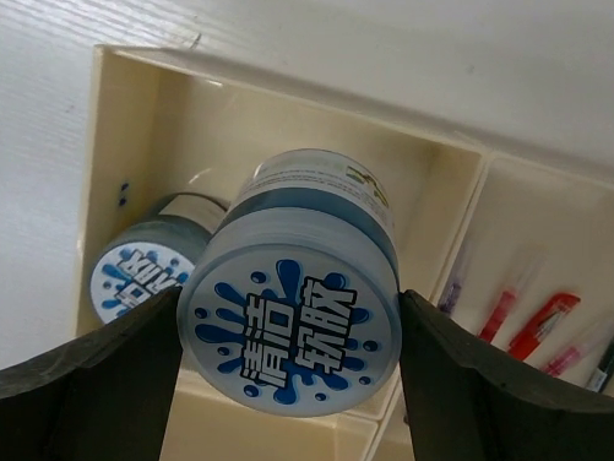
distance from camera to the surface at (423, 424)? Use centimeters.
11 centimeters
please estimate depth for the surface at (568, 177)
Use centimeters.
27 centimeters
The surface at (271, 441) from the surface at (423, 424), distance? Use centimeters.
23 centimeters
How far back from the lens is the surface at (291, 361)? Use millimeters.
130 millimeters
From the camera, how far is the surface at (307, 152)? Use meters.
0.16 meters
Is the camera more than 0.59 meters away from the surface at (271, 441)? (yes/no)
no
